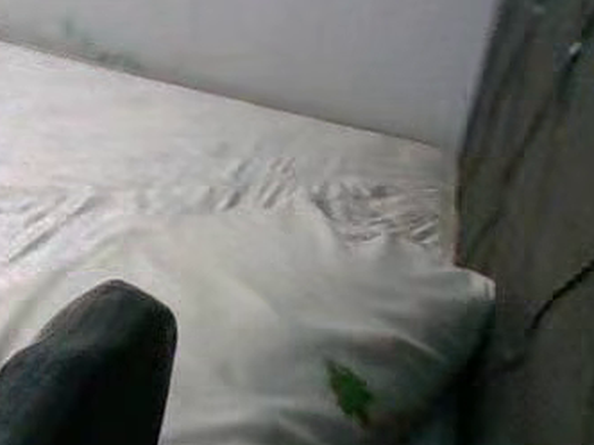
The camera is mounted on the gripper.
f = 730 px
range to the spot at x=333, y=263 = 61.8 centimeters.
depth at the spot at x=407, y=347 = 57.6 centimeters.
the spot at x=483, y=344/the spot at x=246, y=399 farther from lens = The spot at x=483, y=344.
the spot at x=577, y=134 distance to camera = 53.1 centimeters.
